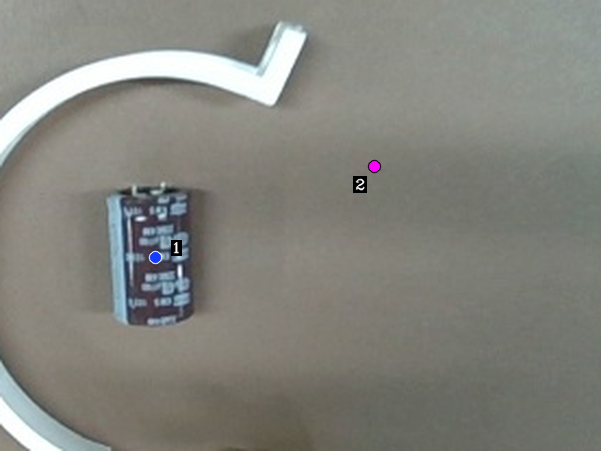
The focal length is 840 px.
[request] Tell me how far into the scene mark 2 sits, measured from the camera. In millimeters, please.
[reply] 324 millimetres
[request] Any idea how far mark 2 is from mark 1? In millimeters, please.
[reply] 90 millimetres
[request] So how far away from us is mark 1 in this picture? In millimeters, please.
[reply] 289 millimetres
